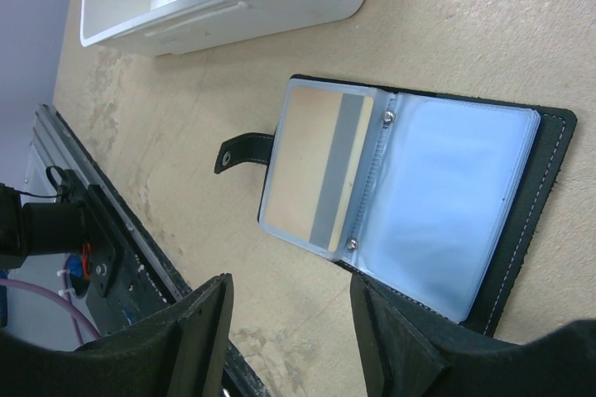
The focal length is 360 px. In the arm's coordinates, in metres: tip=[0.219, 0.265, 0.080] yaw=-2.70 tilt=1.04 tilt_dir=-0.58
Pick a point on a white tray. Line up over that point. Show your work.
White tray: pixel (213, 25)
Going straight down, the gripper lands at: (368, 253)
Error right in the picture ≈ -0.090 m
Error up in the picture ≈ 0.141 m
Picture right, in the arm's axes = (cos(yaw), sin(yaw)) = (cos(-2.70), sin(-2.70)) = (-0.904, -0.427)
Picture up, in the arm's axes = (-sin(yaw), cos(yaw)) = (0.427, -0.904)
Move = error right × picture right + error up × picture up = -0.090 × (-0.904, -0.427) + 0.141 × (0.427, -0.904) = (0.142, -0.089) m
Target = tip + move = (0.219, 0.265) + (0.142, -0.089) = (0.361, 0.176) m
Distance to move = √(0.142² + (-0.089)²) = 0.168 m
Already lined up (within 0.02 m)? 0.168 ≥ 0.02, so no
